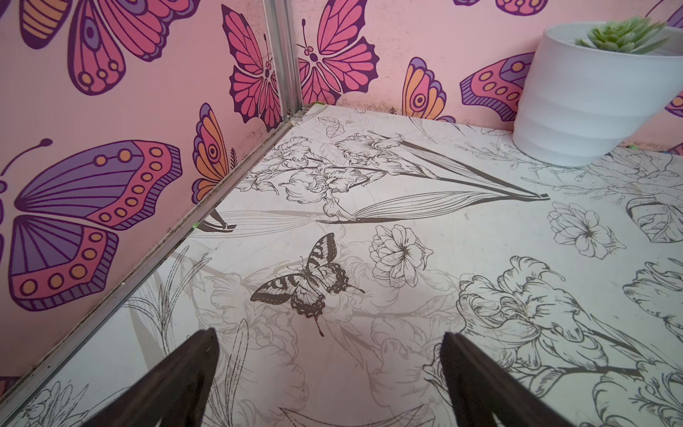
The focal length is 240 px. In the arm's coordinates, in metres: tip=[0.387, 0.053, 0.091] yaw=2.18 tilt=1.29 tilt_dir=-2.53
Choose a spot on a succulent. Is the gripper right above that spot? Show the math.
Succulent: pixel (605, 36)
Going straight down, the gripper lands at: (335, 396)
Error right in the image ≈ 0.278 m
Error up in the image ≈ 0.248 m
Image right, in the arm's axes = (cos(yaw), sin(yaw)) = (cos(2.18), sin(2.18)) = (-0.572, 0.820)
Image up, in the arm's axes = (-sin(yaw), cos(yaw)) = (-0.820, -0.572)
Move = error right × image right + error up × image up = 0.278 × (-0.572, 0.820) + 0.248 × (-0.820, -0.572) = (-0.362, 0.086) m
Goal = tip + move = (0.387, 0.053) + (-0.362, 0.086) = (0.025, 0.139) m
Length of the move = √((-0.362)² + 0.086²) = 0.372 m
Lined up (within 0.02 m)? 0.372 ≥ 0.02, so no
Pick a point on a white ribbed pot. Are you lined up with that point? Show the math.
White ribbed pot: pixel (591, 95)
Going straight down, the gripper lands at: (335, 396)
Error right in the image ≈ 0.250 m
Error up in the image ≈ 0.200 m
Image right, in the arm's axes = (cos(yaw), sin(yaw)) = (cos(2.18), sin(2.18)) = (-0.572, 0.820)
Image up, in the arm's axes = (-sin(yaw), cos(yaw)) = (-0.820, -0.572)
Move = error right × image right + error up × image up = 0.250 × (-0.572, 0.820) + 0.200 × (-0.820, -0.572) = (-0.307, 0.091) m
Goal = tip + move = (0.387, 0.053) + (-0.307, 0.091) = (0.080, 0.144) m
Length of the move = √((-0.307)² + 0.091²) = 0.320 m
Lined up (within 0.02 m)? 0.320 ≥ 0.02, so no
